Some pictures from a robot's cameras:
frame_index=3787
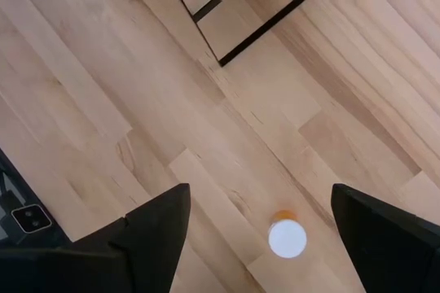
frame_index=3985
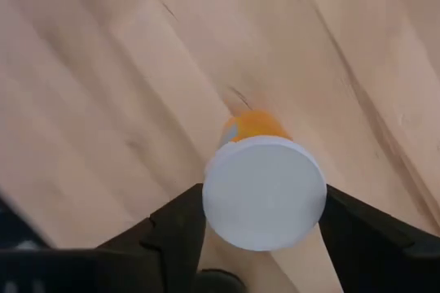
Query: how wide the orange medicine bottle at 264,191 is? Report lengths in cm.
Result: about 4 centimeters
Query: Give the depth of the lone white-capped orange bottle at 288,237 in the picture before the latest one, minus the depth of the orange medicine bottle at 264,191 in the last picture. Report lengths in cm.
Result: 22 centimeters
